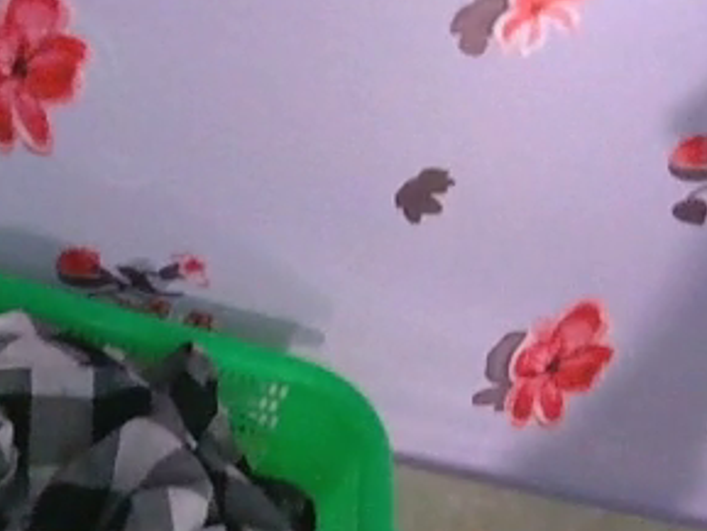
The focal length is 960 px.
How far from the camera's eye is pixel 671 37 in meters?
0.587

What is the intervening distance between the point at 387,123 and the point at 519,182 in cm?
9.7

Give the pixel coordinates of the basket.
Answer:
(336, 473)

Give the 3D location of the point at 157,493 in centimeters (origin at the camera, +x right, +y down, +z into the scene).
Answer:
(-9.6, 11.1, 46.8)

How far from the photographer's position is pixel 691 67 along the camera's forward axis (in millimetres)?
598

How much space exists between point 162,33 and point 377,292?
9.08 inches

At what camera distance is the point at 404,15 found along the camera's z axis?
564 millimetres

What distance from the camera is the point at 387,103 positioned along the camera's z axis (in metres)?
0.593

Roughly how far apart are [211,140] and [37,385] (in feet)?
0.597

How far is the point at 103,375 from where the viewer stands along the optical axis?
0.559 m

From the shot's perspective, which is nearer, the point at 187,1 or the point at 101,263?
the point at 187,1

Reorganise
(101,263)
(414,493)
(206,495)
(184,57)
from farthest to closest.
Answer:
1. (414,493)
2. (101,263)
3. (184,57)
4. (206,495)

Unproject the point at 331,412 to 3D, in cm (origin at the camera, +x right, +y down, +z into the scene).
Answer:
(-1.5, 9.3, 62.3)

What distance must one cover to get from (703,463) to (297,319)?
343mm

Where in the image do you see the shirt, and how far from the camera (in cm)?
(99, 522), 48.3 cm

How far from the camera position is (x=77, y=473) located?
1.641 ft

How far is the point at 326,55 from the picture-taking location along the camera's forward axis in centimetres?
57.2

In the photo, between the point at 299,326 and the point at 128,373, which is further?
the point at 299,326

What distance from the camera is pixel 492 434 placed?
0.743 metres
